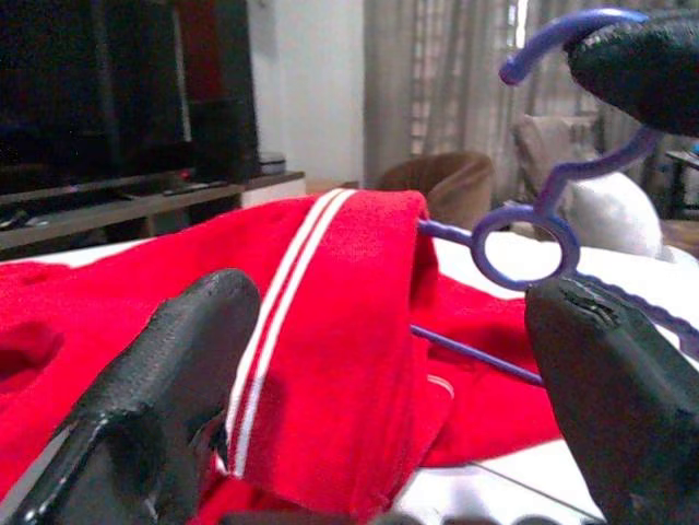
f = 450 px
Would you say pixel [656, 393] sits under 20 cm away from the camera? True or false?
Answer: True
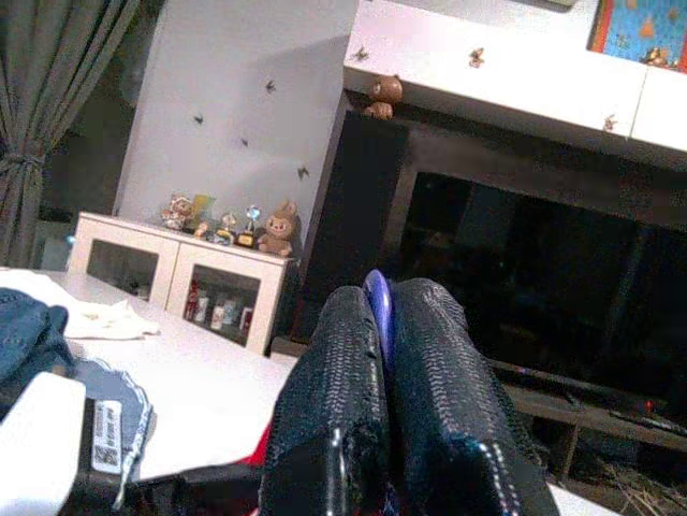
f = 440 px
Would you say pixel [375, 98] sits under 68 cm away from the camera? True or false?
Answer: False
